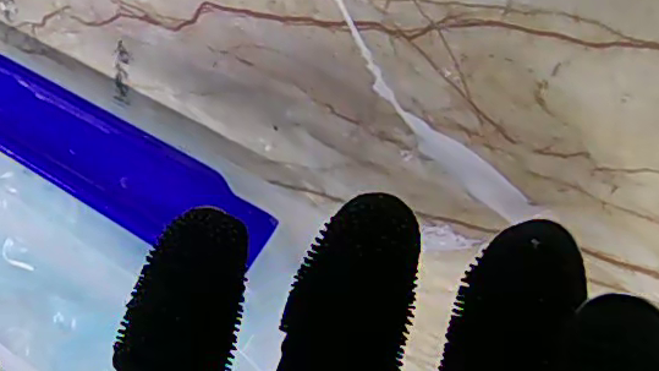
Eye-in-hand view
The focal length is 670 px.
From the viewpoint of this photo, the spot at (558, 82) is 0.15 metres away.
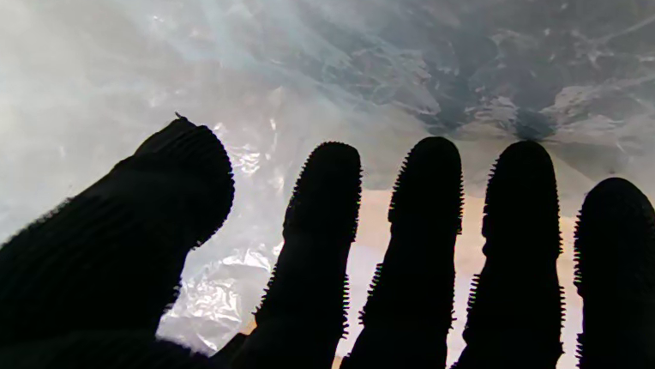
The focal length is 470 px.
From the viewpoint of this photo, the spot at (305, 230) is 0.13 metres away.
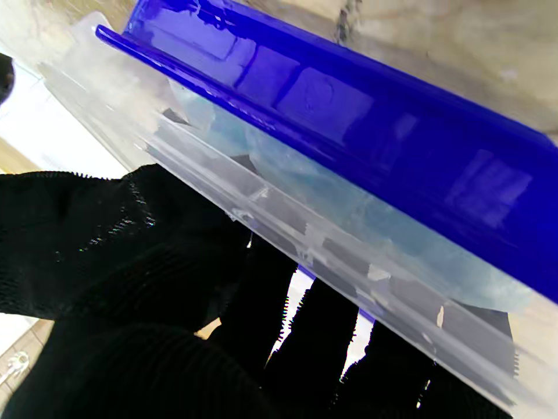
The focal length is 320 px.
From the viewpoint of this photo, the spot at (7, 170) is 0.54 metres away.
